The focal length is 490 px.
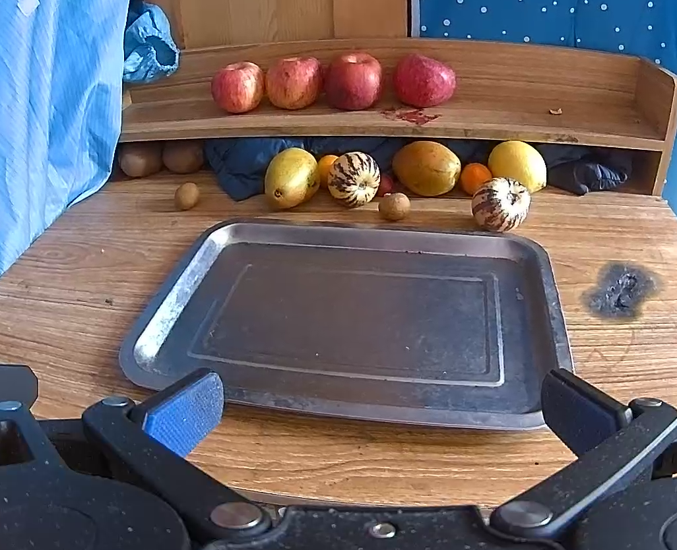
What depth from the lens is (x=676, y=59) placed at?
45.1 centimetres

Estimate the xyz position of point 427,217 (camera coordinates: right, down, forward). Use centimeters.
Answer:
(8.5, -5.5, 47.0)

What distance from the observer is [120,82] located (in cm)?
52.2

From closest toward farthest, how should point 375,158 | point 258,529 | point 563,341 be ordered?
point 258,529 → point 563,341 → point 375,158

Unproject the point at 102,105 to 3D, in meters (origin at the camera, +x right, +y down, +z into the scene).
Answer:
(-0.285, -0.197, 0.516)

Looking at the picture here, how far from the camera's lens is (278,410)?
299 millimetres

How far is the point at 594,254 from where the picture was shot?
39.9 centimetres

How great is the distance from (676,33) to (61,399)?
71.7 centimetres

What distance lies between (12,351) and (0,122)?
245 mm

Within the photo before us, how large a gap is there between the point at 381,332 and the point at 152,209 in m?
0.313

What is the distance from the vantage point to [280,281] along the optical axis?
1.325 feet

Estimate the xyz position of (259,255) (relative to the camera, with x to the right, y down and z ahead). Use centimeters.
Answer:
(-7.0, -1.7, 43.6)

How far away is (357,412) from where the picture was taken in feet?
0.908

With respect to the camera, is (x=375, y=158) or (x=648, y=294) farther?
(x=375, y=158)

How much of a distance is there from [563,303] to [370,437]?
0.187 meters

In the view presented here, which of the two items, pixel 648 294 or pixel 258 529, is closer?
pixel 258 529

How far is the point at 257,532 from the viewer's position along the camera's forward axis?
0.181ft

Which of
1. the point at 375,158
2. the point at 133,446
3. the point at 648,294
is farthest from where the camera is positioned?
the point at 375,158

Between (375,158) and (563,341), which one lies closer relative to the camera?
(563,341)

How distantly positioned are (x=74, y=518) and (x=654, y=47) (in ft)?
2.171

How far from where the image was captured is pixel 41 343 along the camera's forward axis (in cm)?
35.5

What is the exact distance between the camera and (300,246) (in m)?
0.441

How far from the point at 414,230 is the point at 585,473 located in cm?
37.0
